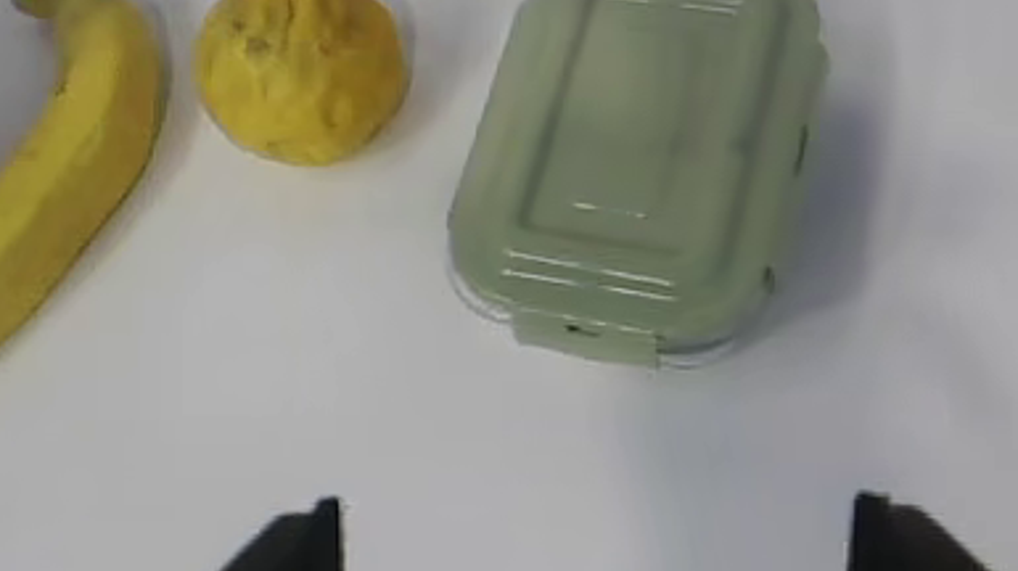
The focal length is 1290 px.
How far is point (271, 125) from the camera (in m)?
0.450
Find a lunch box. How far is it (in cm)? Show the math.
Position in the image: (638, 146)
Edges: (485, 108), (803, 198)
Span in pixels = sqrt((803 - 485)^2 + (198 - 108)^2) = 330 px
Physical span ≈ 10.7 cm
Distance from the camera = focal length * physical span / span in pixels = 1290 * 10.7 / 330 = 41.8 cm
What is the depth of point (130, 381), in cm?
46.1
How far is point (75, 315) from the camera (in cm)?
47.6
